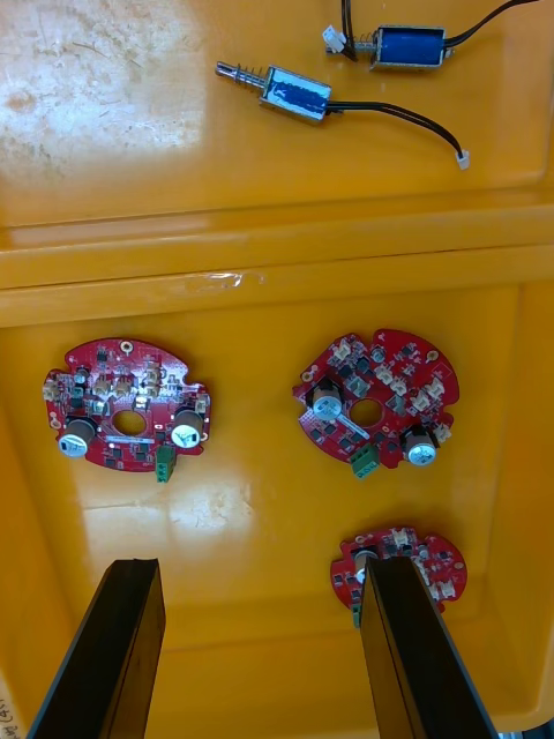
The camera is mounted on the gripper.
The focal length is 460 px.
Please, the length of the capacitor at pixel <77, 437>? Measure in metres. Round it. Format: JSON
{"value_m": 0.02}

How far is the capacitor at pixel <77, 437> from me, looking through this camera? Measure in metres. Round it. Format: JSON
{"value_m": 0.24}

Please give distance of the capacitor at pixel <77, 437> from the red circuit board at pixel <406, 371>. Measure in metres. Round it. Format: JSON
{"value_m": 0.18}

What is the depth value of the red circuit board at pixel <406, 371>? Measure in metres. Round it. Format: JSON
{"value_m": 0.25}

